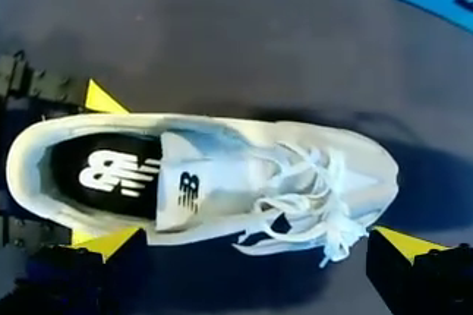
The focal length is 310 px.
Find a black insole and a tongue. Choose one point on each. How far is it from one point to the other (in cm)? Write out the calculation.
Black insole: at (107, 170), depth ≈ 19.2 cm
Tongue: at (211, 178), depth ≈ 15.9 cm
Gap across the image ≈ 7.9 cm
Depth gap = 19.2 - 15.9 = 3.3 cm
Distance = √(gap across the image² + depth gap²) = √(7.9² + 3.3²) = 8.6 cm
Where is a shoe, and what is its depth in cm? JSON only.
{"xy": [289, 185], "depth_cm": 18.9}
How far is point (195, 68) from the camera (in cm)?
26.3
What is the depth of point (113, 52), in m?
0.242
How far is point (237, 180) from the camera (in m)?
0.170
